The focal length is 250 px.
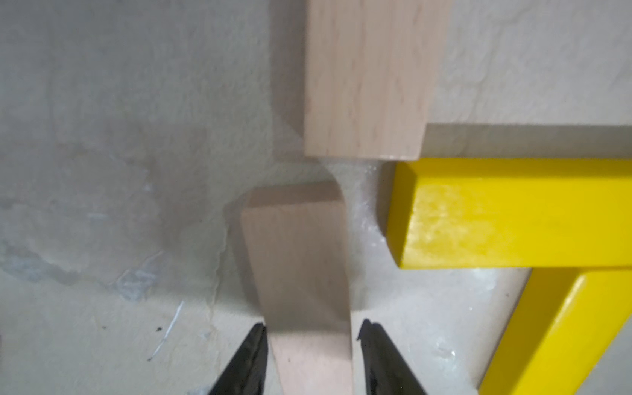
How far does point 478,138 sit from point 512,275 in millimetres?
58

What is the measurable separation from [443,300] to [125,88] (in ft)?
0.407

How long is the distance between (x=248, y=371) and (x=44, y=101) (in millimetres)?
88

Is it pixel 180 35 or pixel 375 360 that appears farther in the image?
pixel 375 360

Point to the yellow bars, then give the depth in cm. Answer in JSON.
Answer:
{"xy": [537, 216], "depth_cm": 6.9}

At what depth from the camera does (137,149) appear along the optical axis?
73mm

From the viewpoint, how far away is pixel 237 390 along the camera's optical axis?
67mm

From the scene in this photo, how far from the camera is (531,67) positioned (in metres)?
0.064

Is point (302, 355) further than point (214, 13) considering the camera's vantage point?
Yes

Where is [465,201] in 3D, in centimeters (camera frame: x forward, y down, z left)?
(6.7, 0.1, -4.0)

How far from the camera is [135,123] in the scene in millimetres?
70

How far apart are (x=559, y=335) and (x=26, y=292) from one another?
0.194 m

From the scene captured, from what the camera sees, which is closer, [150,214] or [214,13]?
[214,13]

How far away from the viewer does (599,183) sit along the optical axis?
6.5 centimetres

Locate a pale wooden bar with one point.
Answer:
(298,255)

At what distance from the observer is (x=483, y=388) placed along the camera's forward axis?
4.84 inches

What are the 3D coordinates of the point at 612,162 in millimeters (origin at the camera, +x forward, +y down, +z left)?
(73, -10, -88)

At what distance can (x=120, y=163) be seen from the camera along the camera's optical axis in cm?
7.5

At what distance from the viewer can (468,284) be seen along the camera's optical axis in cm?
9.7
